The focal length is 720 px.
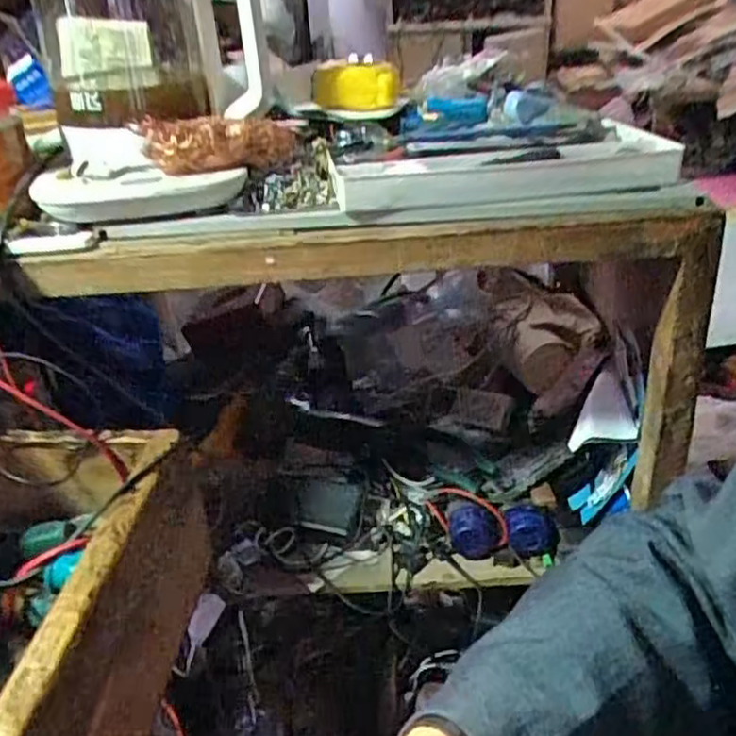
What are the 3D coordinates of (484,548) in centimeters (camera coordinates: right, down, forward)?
(12.5, 19.3, 77.4)

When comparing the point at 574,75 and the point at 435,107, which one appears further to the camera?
the point at 574,75

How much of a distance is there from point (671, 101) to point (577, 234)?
77.35 inches

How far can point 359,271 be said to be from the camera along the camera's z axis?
56.5cm

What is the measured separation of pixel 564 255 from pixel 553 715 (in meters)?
0.351

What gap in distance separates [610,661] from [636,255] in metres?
0.339

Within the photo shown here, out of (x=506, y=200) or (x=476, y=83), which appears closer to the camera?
(x=506, y=200)

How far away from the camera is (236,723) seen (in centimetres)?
93.6

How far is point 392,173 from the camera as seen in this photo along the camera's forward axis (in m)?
0.563

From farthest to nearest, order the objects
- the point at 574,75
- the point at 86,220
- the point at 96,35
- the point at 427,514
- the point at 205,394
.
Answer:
the point at 574,75 → the point at 205,394 → the point at 427,514 → the point at 96,35 → the point at 86,220

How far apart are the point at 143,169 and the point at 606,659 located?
18.89 inches

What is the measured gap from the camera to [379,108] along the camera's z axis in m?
0.681

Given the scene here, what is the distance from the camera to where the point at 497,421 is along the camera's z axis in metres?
0.850

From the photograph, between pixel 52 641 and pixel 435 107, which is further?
pixel 435 107

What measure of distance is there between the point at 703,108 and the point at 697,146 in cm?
17.4

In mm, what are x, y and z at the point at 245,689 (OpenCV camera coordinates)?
(-158, 415, 935)

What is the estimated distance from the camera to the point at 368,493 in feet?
2.760

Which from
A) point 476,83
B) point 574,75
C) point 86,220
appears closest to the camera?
point 86,220

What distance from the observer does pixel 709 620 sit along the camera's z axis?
0.350 m

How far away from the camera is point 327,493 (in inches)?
32.94

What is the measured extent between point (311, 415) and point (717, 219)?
1.655ft

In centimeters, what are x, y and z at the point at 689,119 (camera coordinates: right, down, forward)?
(94.2, -72.9, 212.6)

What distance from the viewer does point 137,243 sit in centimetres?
55.5
